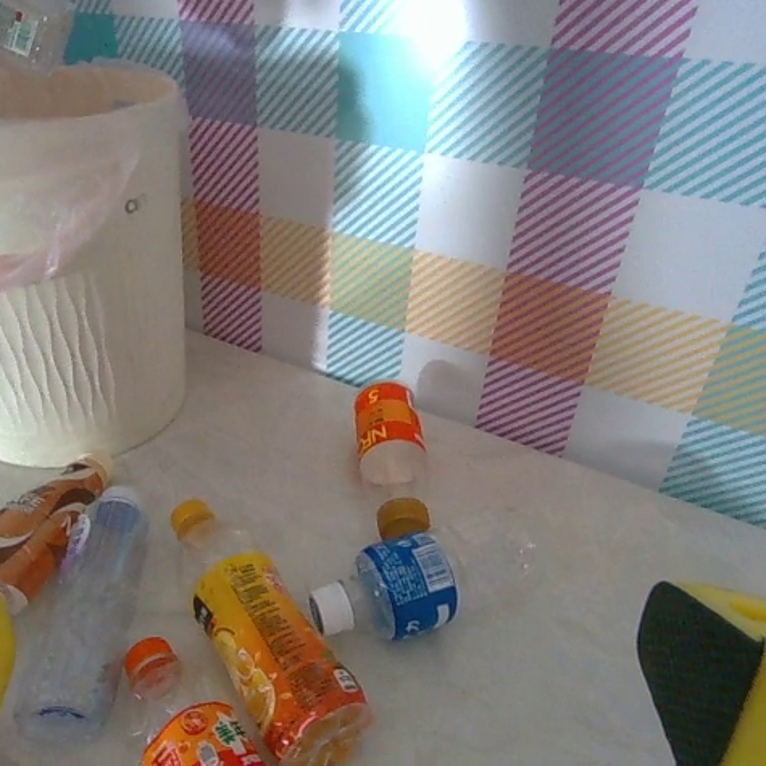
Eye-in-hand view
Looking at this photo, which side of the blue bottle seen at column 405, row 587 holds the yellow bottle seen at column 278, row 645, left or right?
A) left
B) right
A
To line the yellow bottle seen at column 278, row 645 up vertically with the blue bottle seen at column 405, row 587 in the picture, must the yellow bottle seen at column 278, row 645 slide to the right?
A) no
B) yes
B
